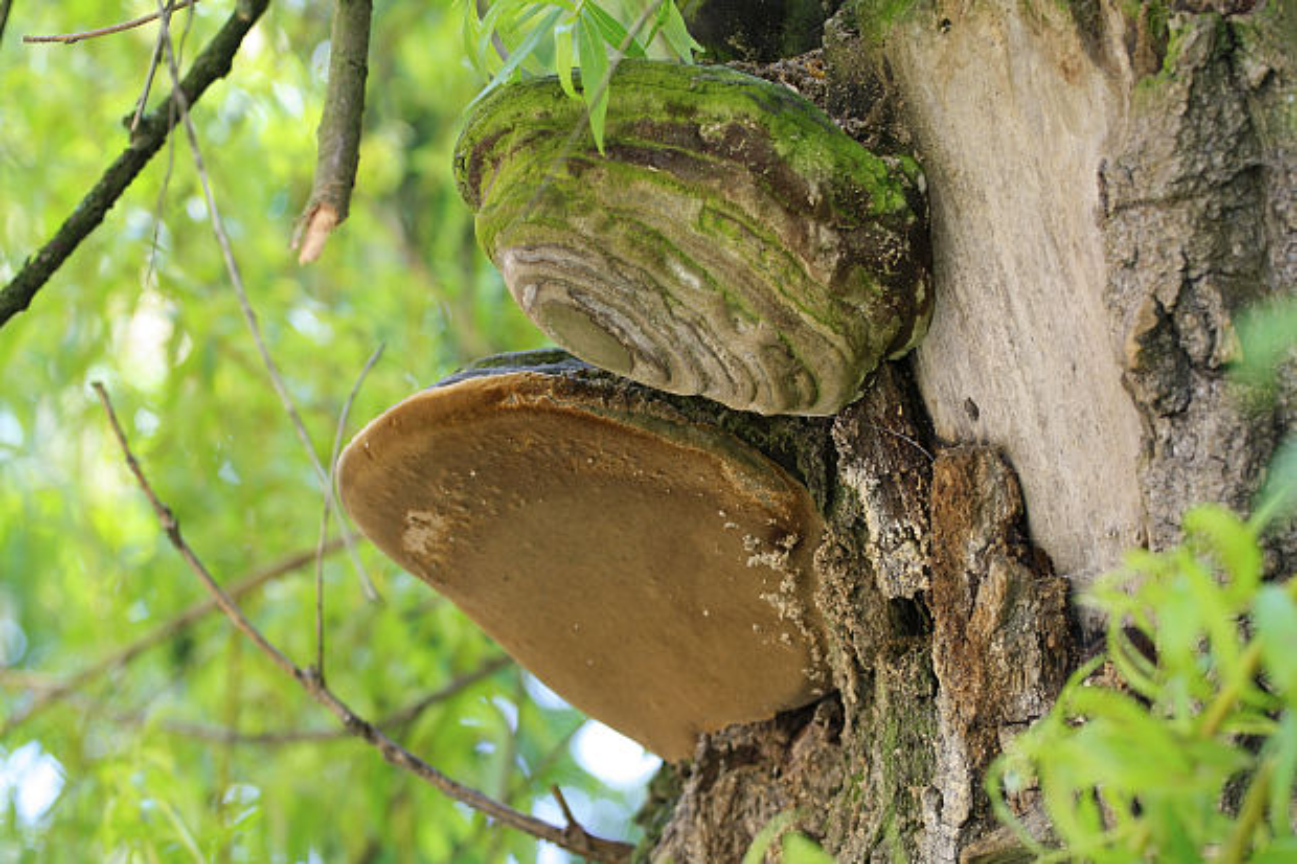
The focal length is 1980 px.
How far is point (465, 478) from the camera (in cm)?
83.6
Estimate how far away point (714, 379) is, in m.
0.74
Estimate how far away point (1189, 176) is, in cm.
66.5
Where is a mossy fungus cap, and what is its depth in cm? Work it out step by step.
Location: (603, 544)
Opposite edges: (373, 423), (825, 670)
Span in the image = √((825 − 373)² + (670 − 423)²) = 515 px
Actual span ≈ 22.0 cm
Distance = focal length × actual span ÷ span in the image = 1980 × 22.0 ÷ 515 = 84.6 cm
